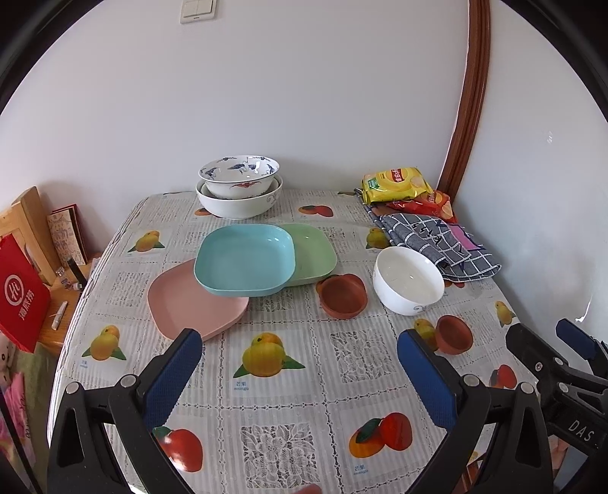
Query: Check which of the pink plate at [189, 304] and the bigger white bowl at [238, 205] is farther from the camera.
Result: The bigger white bowl.
Query: does point [457, 310] exceed 23 inches in distance from the camera
Result: No.
Query: I want the depth gap: how far behind the blue square plate at [245, 258] is the folded checked cloth at [440, 243]? Answer in inches.
Result: 4.0 inches.
Query: I need to know: is the green plate at [313, 250] nearer the camera than the plain white bowl at [409, 279] is?
Result: No.
Query: What depth does the camera see the patterned bowl at [239, 171] at? Answer in inches.
Result: 21.4 inches.
Query: Give the depth of point [301, 189] relative to the camera. Answer in inches.
Result: 25.7 inches.
Query: Is point [341, 219] less than 9 inches away from where the picture was taken?
Result: No.
